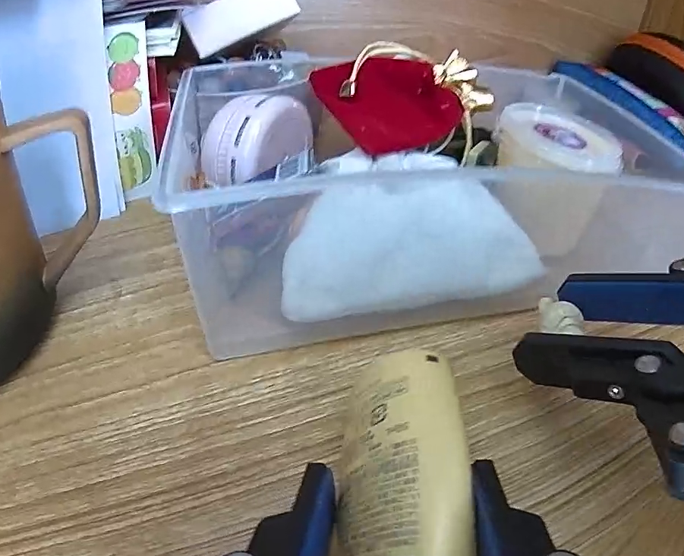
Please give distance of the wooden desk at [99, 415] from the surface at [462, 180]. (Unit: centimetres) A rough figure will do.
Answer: about 15 cm
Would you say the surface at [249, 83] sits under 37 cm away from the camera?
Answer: yes
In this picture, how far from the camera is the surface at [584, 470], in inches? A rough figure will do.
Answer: about 5 in
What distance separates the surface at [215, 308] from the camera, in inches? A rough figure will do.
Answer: about 6 in
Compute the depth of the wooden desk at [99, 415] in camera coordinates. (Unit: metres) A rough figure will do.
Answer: about 0.15 m
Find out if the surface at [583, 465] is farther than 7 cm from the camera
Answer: yes
